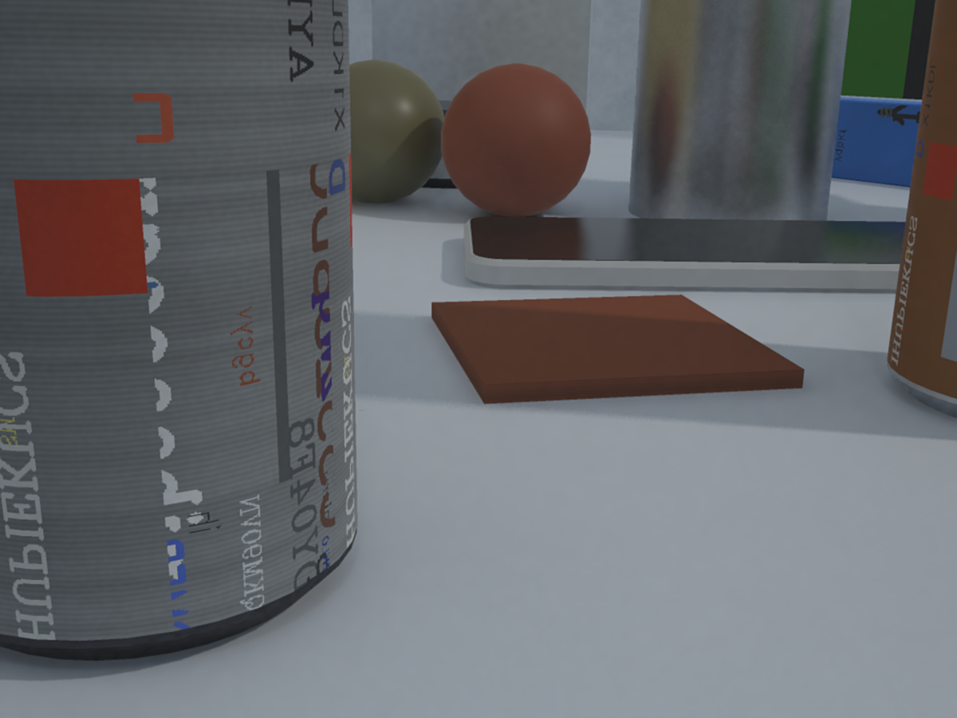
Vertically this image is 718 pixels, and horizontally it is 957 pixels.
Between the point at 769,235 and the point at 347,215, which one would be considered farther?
the point at 769,235

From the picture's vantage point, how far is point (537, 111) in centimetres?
37.0

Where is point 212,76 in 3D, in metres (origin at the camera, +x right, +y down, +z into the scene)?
(-0.025, -0.026, 0.097)

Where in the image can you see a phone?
[683,254]

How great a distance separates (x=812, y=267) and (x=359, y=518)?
181 mm

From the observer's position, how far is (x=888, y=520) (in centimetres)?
15.0

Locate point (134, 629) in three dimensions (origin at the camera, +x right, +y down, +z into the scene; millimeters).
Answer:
(-35, 28, 108)

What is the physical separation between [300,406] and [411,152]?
0.305 metres

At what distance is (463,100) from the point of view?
1.248 ft

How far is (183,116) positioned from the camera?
0.096 meters

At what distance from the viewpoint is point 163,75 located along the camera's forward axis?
0.094 m

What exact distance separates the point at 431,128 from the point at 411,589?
304mm

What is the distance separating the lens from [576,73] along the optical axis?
181.1cm

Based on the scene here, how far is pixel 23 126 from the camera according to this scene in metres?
0.092

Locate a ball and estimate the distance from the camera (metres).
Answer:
(391,131), 0.399 metres

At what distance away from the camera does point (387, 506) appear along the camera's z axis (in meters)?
0.151

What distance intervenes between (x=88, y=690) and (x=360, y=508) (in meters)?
0.050

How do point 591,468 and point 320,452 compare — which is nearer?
point 320,452

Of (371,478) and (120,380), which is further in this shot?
(371,478)
